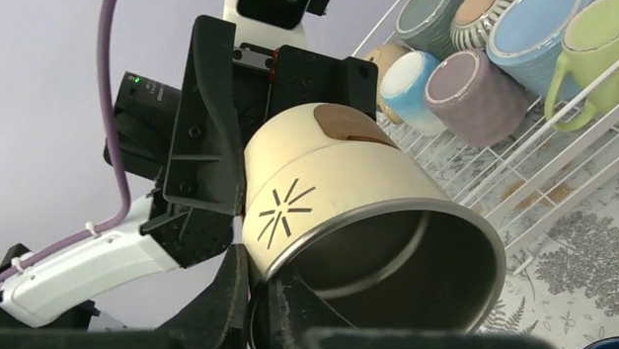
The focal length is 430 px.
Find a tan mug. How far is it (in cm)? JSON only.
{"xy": [390, 249], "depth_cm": 16.1}
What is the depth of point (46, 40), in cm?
66.2
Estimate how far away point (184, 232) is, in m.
0.349
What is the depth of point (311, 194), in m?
0.118
